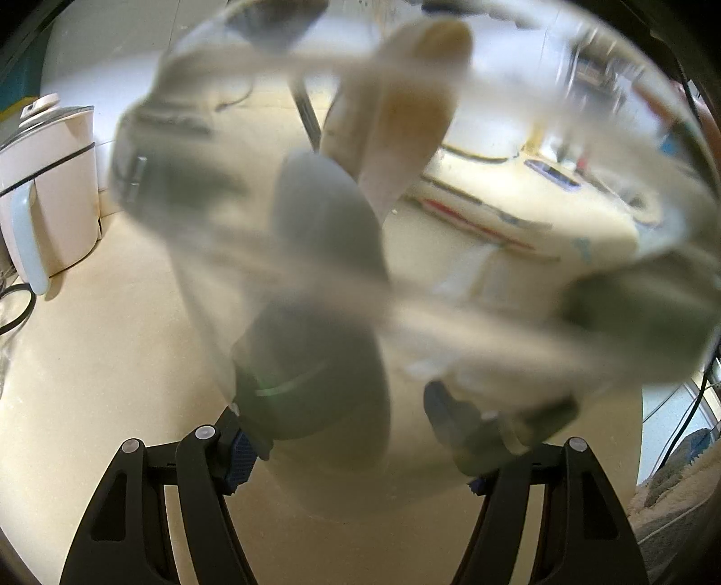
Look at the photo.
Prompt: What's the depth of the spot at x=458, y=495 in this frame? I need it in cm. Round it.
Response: The spot at x=458, y=495 sits about 12 centimetres away.

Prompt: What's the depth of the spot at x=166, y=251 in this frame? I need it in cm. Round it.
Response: The spot at x=166, y=251 sits about 26 centimetres away.

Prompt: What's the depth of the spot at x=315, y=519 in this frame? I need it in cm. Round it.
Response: The spot at x=315, y=519 sits about 11 centimetres away.

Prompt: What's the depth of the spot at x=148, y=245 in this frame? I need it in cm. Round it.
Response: The spot at x=148, y=245 sits about 27 centimetres away.

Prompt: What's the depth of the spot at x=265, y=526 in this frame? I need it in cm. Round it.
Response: The spot at x=265, y=526 sits about 10 centimetres away.

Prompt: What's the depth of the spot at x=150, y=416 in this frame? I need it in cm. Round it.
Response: The spot at x=150, y=416 sits about 13 centimetres away.

